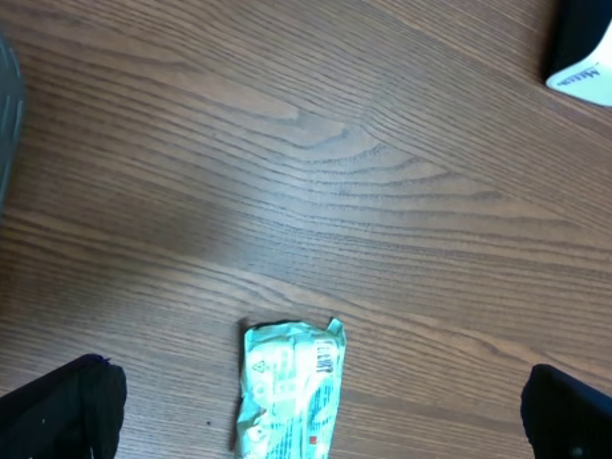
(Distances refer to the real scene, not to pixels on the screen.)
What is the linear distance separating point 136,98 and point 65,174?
0.065 metres

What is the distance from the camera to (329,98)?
0.312 metres

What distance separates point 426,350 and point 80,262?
0.272m

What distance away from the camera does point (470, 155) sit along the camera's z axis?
0.346m

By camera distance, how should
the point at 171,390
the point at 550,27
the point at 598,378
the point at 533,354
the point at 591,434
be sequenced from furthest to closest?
the point at 598,378 > the point at 533,354 > the point at 550,27 > the point at 171,390 > the point at 591,434

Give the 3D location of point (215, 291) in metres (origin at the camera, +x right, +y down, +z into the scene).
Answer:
(-0.064, 0.044, 0.308)

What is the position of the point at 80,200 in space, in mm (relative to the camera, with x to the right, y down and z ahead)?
(-144, -18, 280)

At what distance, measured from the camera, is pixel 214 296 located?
30.9 centimetres

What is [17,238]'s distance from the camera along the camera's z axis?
0.273 meters

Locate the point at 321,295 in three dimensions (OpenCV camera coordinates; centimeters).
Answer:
(1.2, 5.0, 32.9)

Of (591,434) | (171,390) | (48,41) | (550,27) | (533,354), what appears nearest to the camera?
(591,434)

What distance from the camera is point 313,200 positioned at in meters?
0.318

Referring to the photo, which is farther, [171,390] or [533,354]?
[533,354]

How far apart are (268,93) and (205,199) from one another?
0.282 feet

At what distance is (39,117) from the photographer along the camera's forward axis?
0.268 meters

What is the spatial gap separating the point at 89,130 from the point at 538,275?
0.375 metres

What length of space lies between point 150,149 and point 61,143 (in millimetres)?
53

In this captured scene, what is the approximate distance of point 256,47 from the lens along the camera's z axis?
295mm

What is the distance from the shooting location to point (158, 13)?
0.278 meters

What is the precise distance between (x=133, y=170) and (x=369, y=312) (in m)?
0.202

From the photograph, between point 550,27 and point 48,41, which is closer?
point 48,41

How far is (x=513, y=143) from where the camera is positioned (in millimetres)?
355

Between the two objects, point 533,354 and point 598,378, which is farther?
point 598,378
